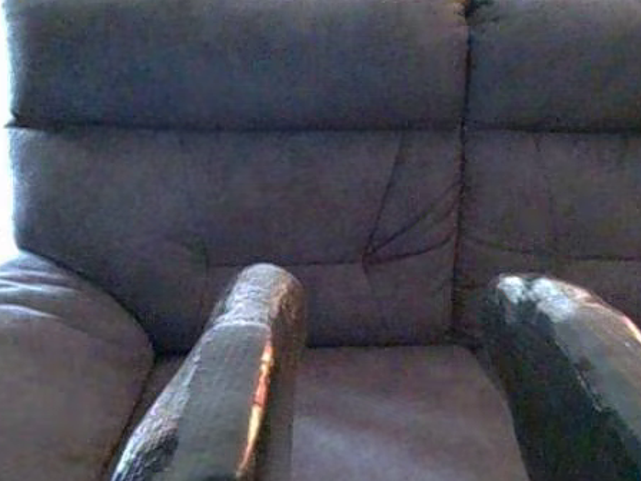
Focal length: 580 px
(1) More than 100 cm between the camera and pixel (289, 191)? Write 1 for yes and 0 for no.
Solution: 0
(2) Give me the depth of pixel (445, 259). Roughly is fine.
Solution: ~87 cm
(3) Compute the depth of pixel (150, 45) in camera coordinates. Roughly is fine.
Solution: ~79 cm
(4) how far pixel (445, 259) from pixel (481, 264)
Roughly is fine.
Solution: ~5 cm
